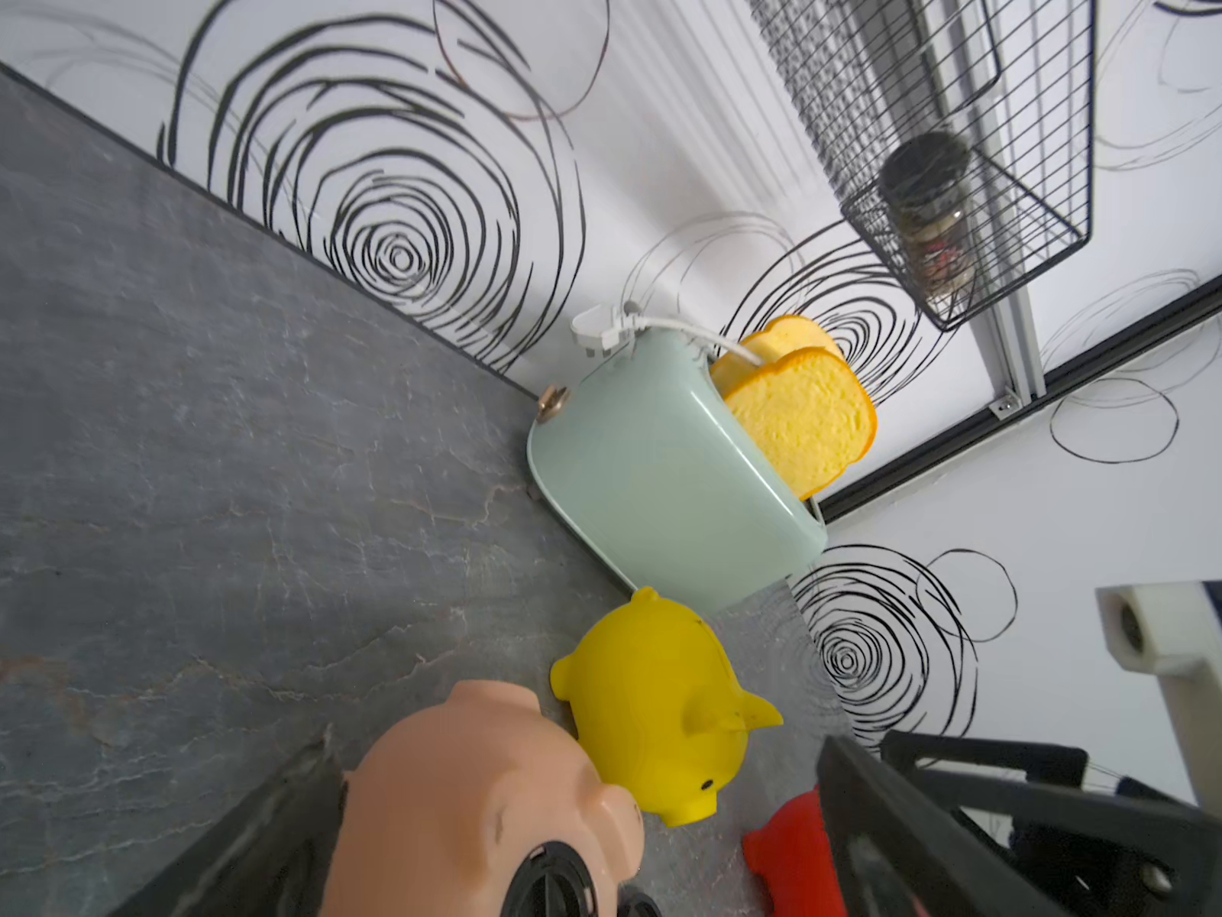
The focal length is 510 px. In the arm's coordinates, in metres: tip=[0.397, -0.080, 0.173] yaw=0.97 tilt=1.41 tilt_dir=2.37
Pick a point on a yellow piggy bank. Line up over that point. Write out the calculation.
Yellow piggy bank: pixel (666, 714)
Spot straight below the gripper: (215, 911)
Error right in the picture ≈ 0.161 m
Error up in the picture ≈ 0.090 m
Picture right, in the arm's axes = (cos(yaw), sin(yaw)) = (cos(0.97), sin(0.97)) = (0.565, 0.825)
Picture up, in the arm's axes = (-sin(yaw), cos(yaw)) = (-0.825, 0.565)
Move = error right × picture right + error up × picture up = 0.161 × (0.565, 0.825) + 0.090 × (-0.825, 0.565) = (0.017, 0.184) m
Goal = tip + move = (0.397, -0.080) + (0.017, 0.184) = (0.414, 0.104) m
Length of the move = √(0.017² + 0.184²) = 0.185 m
Already lined up (within 0.02 m)? 0.185 ≥ 0.02, so no
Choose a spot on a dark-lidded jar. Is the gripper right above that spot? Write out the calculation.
Dark-lidded jar: pixel (920, 179)
Spot straight below the gripper: (215, 911)
Error right in the picture ≈ 0.108 m
Error up in the picture ≈ 0.264 m
Picture right, in the arm's axes = (cos(yaw), sin(yaw)) = (cos(0.97), sin(0.97)) = (0.565, 0.825)
Picture up, in the arm's axes = (-sin(yaw), cos(yaw)) = (-0.825, 0.565)
Move = error right × picture right + error up × picture up = 0.108 × (0.565, 0.825) + 0.264 × (-0.825, 0.565) = (-0.157, 0.238) m
Goal = tip + move = (0.397, -0.080) + (-0.157, 0.238) = (0.240, 0.158) m
Length of the move = √((-0.157)² + 0.238²) = 0.285 m
Lined up (within 0.02 m)? 0.285 ≥ 0.02, so no
